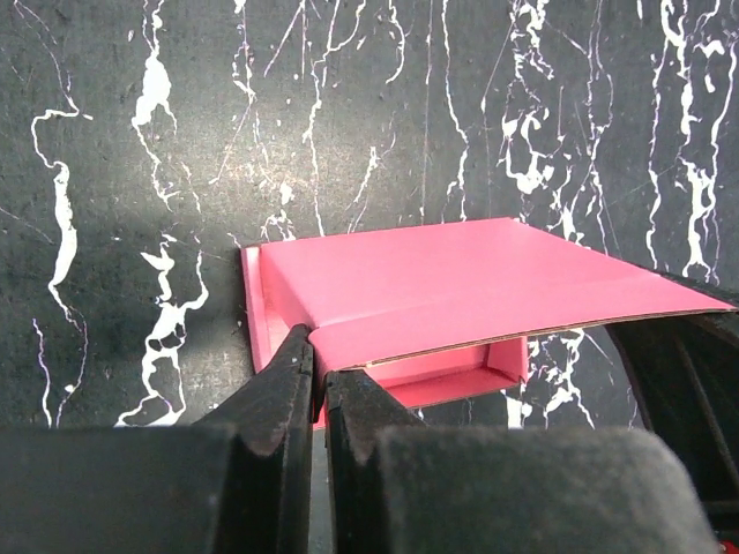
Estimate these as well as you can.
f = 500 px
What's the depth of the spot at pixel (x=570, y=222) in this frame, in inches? 11.4 inches
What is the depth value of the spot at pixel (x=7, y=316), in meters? 0.185 meters
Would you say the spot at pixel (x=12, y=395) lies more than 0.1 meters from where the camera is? yes
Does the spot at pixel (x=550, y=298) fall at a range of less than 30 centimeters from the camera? yes
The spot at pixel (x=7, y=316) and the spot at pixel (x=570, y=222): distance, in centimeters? 27.9 centimeters
